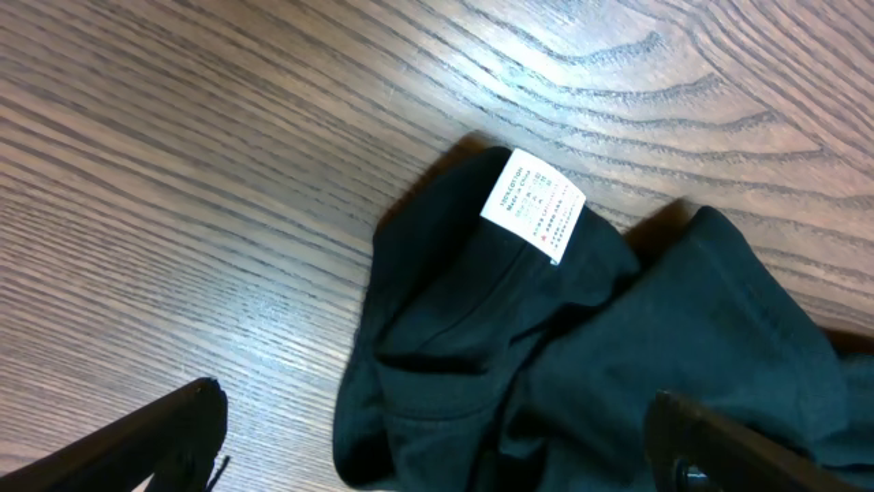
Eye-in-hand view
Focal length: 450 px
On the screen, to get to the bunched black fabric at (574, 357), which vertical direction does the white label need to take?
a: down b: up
a: down
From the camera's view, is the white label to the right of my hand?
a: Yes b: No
a: Yes
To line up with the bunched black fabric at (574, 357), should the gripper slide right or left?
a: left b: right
b: right
